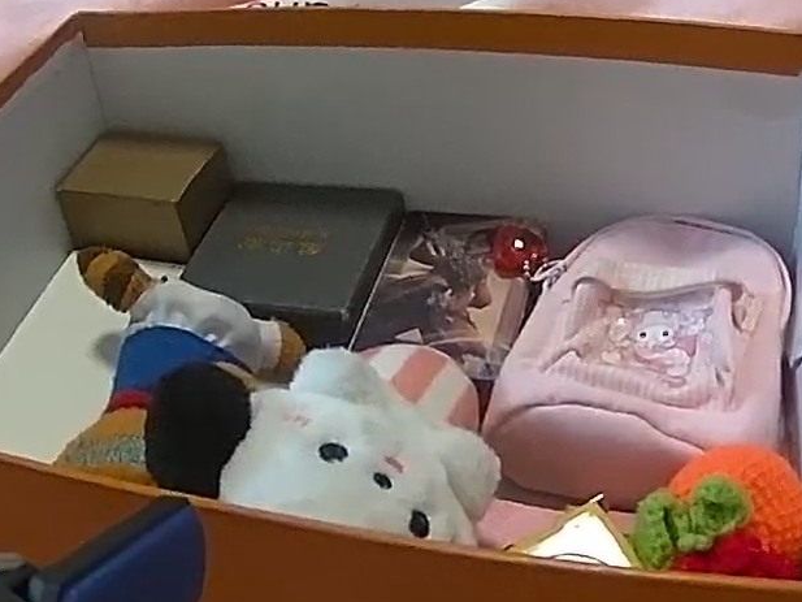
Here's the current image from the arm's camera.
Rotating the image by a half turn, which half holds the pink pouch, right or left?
left
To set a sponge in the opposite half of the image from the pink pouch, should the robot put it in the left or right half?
left
